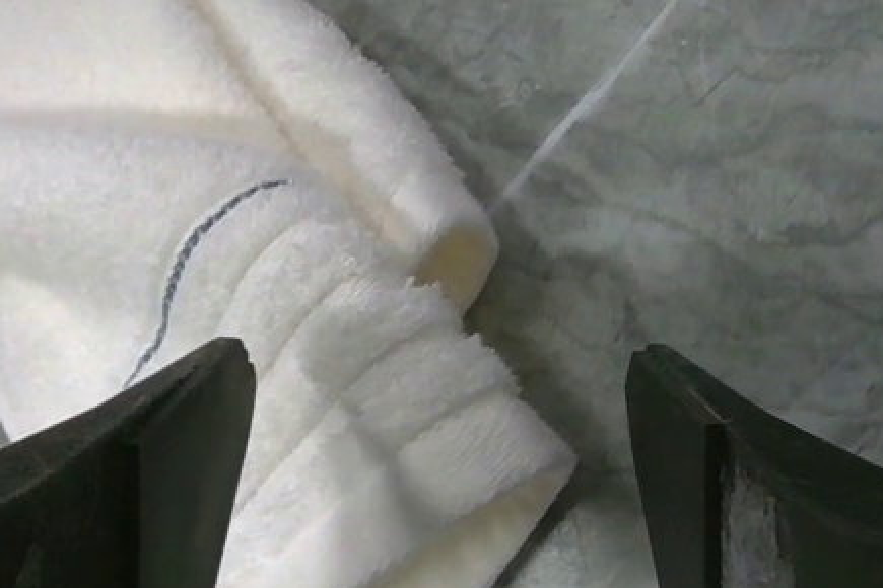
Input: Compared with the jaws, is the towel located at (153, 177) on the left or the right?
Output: left
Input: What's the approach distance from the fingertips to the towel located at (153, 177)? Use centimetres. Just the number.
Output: 4.9
